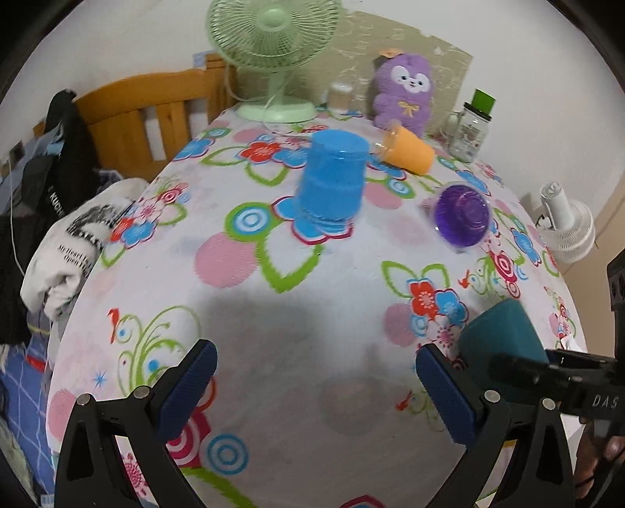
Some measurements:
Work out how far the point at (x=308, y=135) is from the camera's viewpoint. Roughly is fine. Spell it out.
Thirty-six centimetres.
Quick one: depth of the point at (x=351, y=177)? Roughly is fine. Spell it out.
Twenty centimetres.
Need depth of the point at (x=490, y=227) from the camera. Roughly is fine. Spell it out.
Twenty centimetres.
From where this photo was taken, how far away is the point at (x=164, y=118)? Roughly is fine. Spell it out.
Forty-six centimetres.
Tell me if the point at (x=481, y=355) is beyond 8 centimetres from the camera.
Yes.
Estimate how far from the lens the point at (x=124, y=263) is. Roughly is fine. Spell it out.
Seventeen centimetres.
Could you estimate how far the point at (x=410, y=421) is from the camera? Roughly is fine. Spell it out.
Fourteen centimetres.
